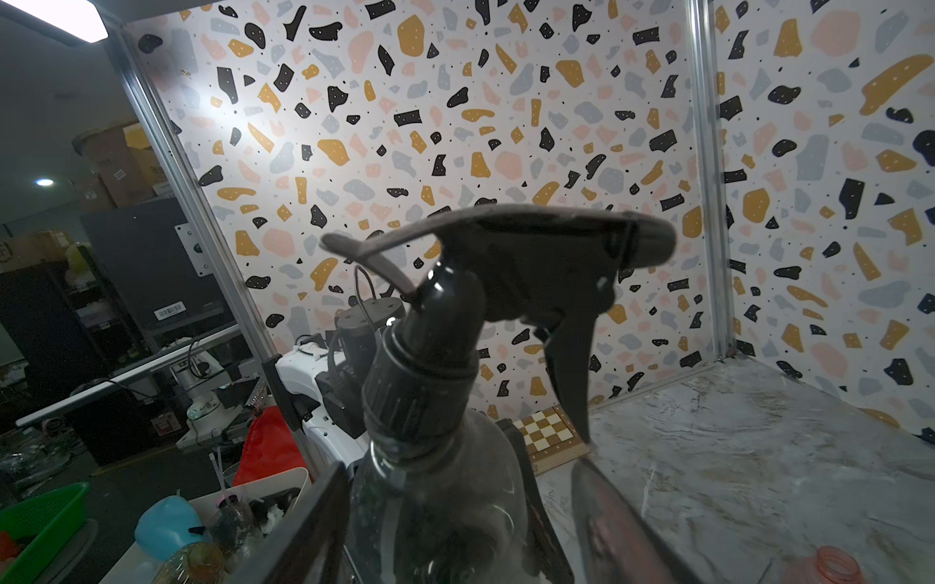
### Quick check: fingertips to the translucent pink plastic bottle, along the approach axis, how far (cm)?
10.5 cm

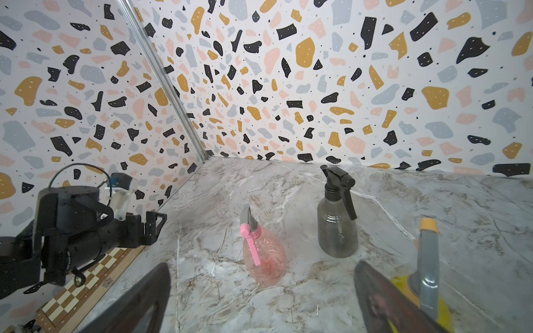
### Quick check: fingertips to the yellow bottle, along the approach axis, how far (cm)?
6.3 cm

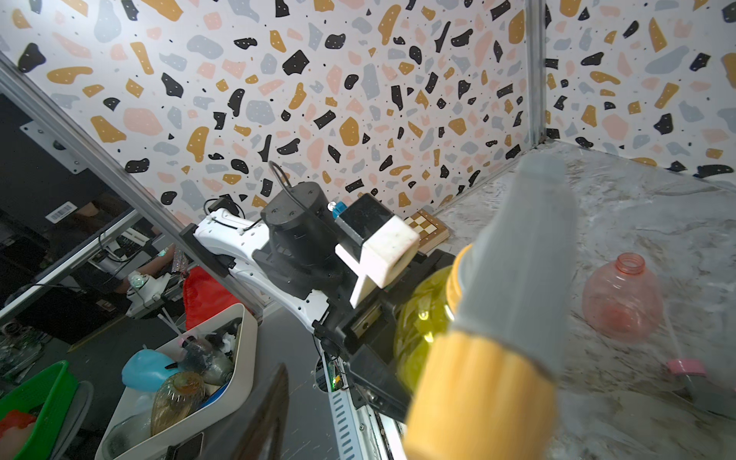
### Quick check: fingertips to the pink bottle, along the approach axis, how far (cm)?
22.3 cm

